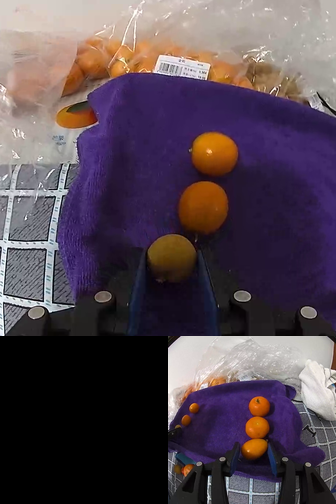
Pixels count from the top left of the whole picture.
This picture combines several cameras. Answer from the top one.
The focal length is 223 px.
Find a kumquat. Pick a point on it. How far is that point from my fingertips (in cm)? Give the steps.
Where the fingertips would meet: at (171, 255), depth ~ 13.1 cm
Kumquat: at (171, 261), depth ~ 10.9 cm
Forward = object depth - fingertip depth = 10.9 - 13.1 = -2.2 cm
Right of the fingertips ~ 0.1 cm
Down from the fingertips ~ -0.2 cm
Distance = sqrt(forward**2 + right**2 + down**2) = sqrt((-2.2)**2 + 0.1**2 + (-0.2)**2) = 2.2 cm
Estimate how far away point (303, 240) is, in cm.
15.5
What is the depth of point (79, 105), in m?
0.201
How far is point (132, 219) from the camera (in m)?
0.138
